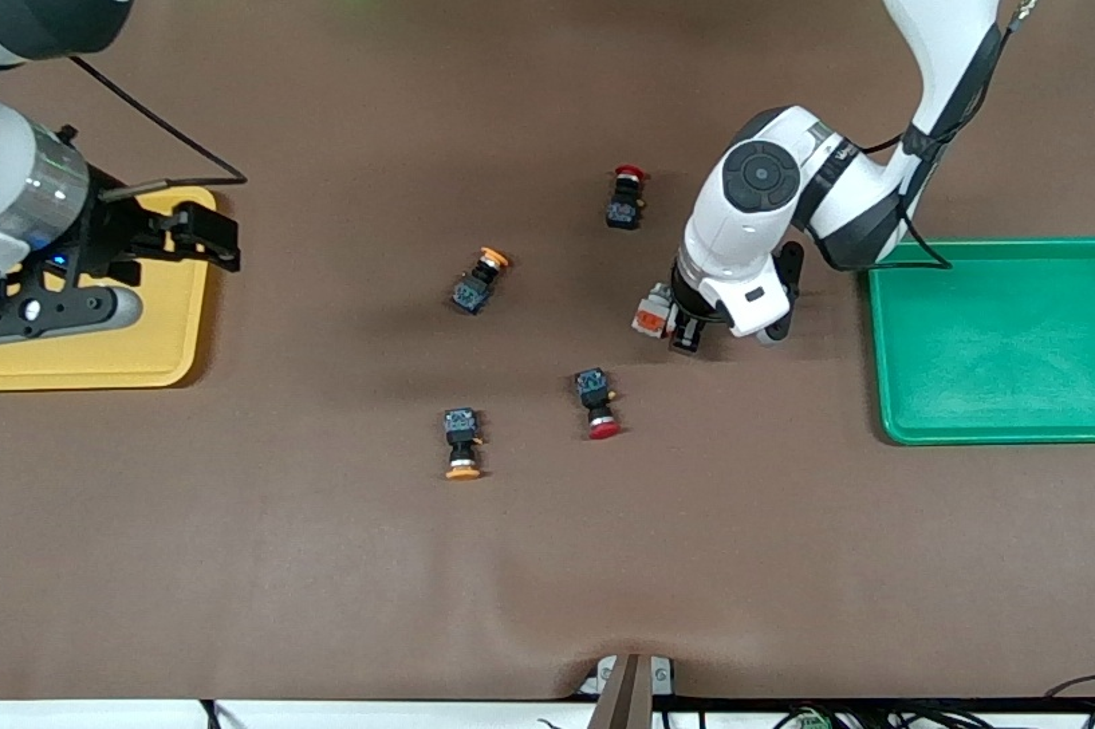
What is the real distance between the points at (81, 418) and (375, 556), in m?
0.409
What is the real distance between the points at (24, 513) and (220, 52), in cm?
64.3
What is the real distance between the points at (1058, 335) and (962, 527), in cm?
27.1
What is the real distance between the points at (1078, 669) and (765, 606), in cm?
34.2
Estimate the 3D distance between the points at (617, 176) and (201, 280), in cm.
54.3
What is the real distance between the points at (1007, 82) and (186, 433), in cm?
115.7
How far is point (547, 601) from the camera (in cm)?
98.2
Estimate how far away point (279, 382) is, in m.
1.077
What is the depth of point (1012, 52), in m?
1.218
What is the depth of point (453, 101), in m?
1.215
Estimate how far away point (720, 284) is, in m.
0.870
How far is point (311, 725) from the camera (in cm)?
95.5
